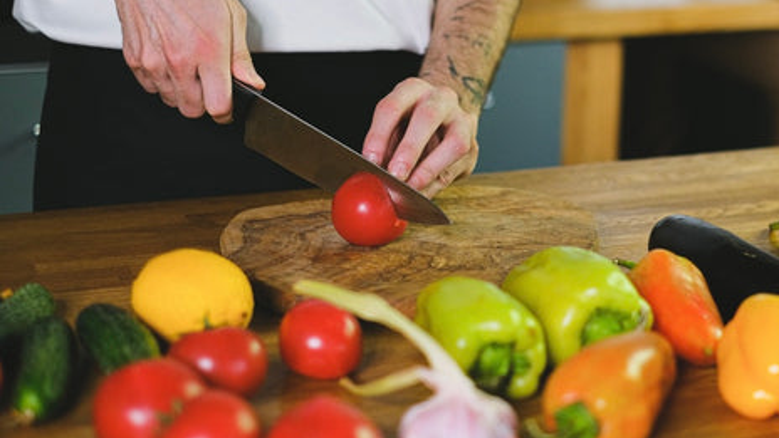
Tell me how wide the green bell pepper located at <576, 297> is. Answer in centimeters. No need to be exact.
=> 8 centimeters
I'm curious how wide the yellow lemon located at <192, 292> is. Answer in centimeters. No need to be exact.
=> 6 centimeters
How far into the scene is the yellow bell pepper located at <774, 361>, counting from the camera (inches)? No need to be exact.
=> 43 inches
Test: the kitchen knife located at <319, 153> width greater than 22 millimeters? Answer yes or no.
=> yes
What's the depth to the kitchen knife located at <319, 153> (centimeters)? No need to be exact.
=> 141 centimeters
